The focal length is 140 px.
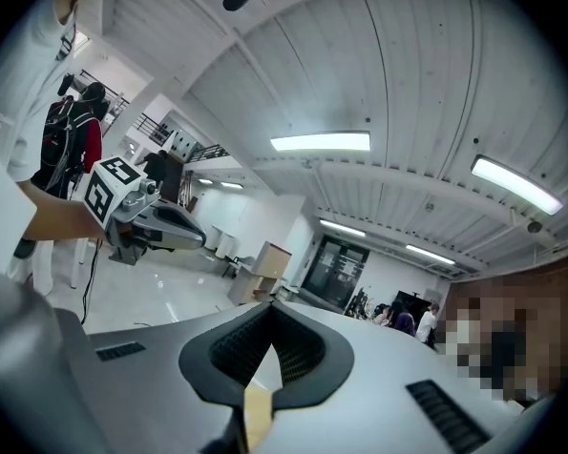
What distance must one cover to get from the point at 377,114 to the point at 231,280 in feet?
13.403

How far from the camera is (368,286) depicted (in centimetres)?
438.4

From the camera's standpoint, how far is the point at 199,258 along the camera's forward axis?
9.603 ft

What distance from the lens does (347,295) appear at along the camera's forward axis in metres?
4.647

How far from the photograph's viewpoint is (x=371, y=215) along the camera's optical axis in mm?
3094

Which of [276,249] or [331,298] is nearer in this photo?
[276,249]

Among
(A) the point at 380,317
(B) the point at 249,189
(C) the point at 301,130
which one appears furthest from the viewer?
(B) the point at 249,189

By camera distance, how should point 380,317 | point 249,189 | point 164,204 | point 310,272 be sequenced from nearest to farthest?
point 164,204
point 380,317
point 249,189
point 310,272

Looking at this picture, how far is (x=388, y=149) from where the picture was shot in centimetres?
144.7

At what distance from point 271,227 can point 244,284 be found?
175.1 cm

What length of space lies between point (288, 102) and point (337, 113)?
0.611 meters

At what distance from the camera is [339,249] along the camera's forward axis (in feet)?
17.493

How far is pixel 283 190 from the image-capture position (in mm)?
4073

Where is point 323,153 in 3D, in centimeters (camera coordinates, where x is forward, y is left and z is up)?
(209.9, -62.3, 116.4)

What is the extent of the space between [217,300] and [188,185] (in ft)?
15.130

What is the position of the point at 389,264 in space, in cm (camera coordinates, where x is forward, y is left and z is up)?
(430.3, -363.4, -127.9)

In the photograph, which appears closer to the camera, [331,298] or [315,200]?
[315,200]

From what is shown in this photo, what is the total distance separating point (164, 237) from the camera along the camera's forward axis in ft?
0.533

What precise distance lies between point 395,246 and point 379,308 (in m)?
2.000

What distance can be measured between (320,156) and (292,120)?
2.435 feet

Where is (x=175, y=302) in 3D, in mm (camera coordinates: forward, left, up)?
(1535, 1492, -1051)

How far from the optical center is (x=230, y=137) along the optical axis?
2.521 meters

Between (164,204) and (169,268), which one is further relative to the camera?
(169,268)
